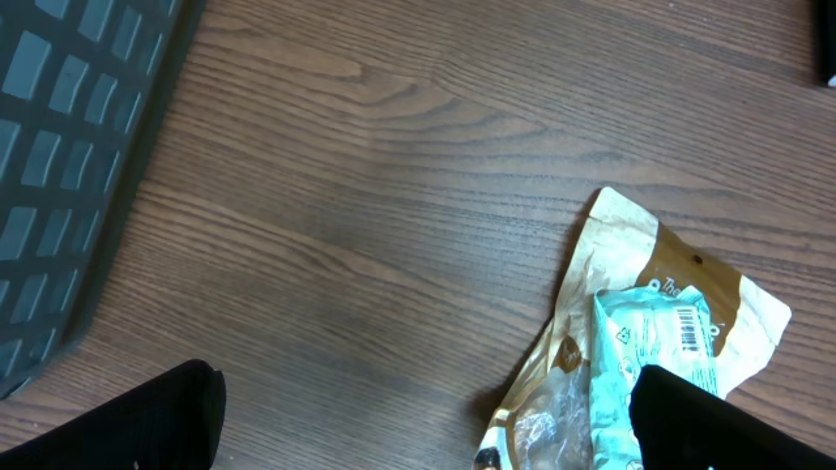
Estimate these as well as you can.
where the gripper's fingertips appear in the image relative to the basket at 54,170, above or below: Below.
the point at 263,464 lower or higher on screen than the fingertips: Lower.
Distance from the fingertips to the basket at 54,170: 214 mm.
